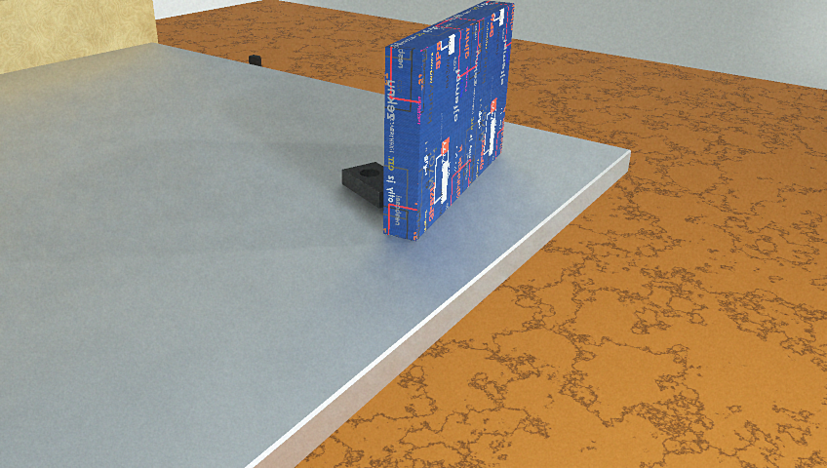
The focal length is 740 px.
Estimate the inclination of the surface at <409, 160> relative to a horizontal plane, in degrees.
90

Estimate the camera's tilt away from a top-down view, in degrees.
63

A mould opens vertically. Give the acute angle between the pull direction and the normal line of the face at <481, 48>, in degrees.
90

